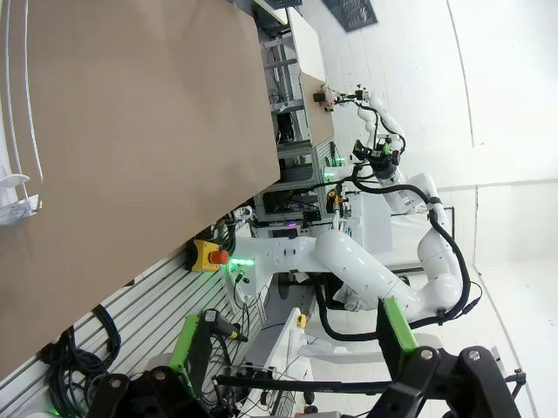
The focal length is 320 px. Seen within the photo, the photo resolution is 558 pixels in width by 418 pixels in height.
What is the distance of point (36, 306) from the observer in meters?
0.279

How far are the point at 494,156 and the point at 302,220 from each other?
281.5 cm

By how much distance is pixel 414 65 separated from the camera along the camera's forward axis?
139.79 inches

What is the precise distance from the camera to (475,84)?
10.963 feet

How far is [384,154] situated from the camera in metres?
0.957

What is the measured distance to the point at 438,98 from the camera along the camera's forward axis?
11.693 feet

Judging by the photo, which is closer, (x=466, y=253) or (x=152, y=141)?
(x=152, y=141)

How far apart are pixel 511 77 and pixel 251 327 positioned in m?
4.406

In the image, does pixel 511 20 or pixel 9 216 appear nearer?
pixel 9 216

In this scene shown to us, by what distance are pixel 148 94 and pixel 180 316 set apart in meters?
0.533

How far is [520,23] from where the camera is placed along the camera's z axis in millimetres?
2844

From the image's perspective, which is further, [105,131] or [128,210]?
[128,210]

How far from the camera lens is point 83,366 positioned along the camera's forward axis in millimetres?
421

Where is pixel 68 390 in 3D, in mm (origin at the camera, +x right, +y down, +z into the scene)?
(-365, 304, 398)

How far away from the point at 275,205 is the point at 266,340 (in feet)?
5.905

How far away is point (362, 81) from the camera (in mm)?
3824

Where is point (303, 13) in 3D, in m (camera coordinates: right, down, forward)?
(0.332, -2.798, 3.788)

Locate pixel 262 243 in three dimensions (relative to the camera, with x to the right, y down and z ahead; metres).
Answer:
(-0.052, 0.089, 0.971)

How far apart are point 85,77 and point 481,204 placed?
4477 mm

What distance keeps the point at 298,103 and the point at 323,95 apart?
41.2 centimetres

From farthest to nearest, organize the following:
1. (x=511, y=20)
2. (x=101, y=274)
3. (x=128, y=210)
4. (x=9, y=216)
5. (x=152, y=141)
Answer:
(x=511, y=20), (x=152, y=141), (x=128, y=210), (x=101, y=274), (x=9, y=216)

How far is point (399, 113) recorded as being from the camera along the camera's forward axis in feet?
12.401

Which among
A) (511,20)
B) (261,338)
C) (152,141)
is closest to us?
(152,141)
